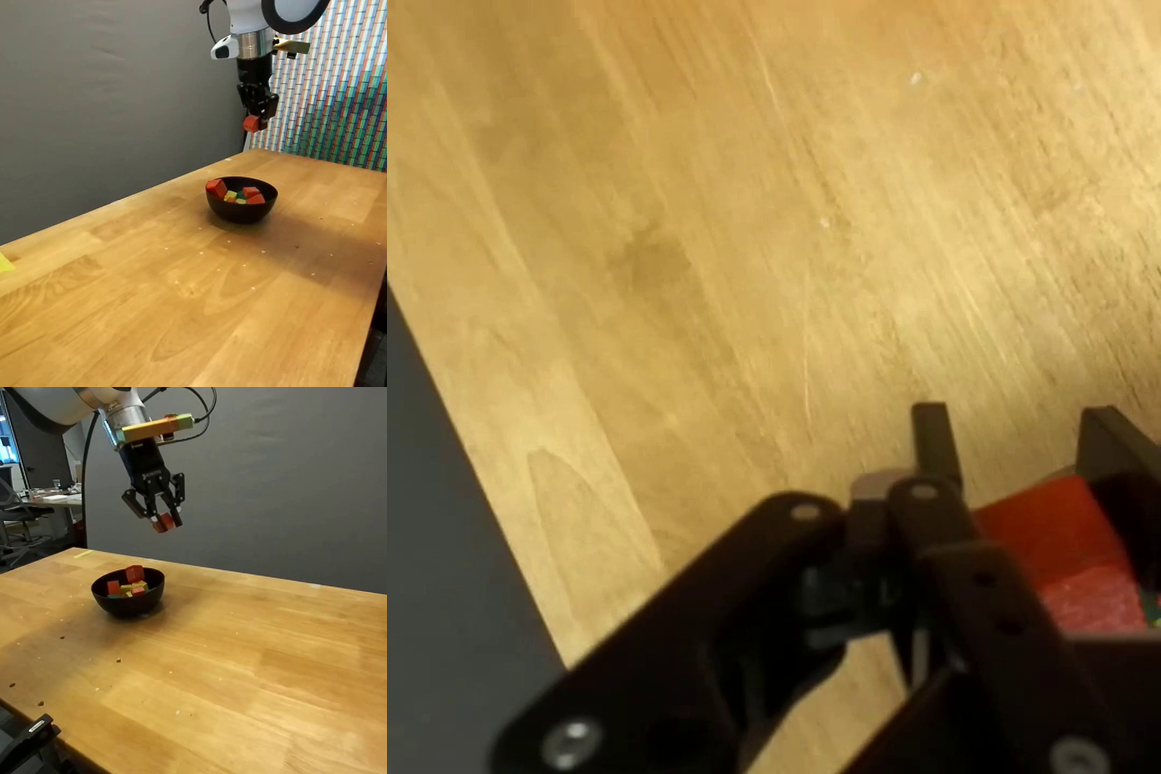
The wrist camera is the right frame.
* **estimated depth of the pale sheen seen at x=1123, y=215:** 33 cm
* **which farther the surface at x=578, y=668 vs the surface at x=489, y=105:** the surface at x=489, y=105
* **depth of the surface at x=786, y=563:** 11 cm
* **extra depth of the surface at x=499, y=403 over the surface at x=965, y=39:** 7 cm
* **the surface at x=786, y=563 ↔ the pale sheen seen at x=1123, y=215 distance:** 29 cm
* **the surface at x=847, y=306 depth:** 37 cm
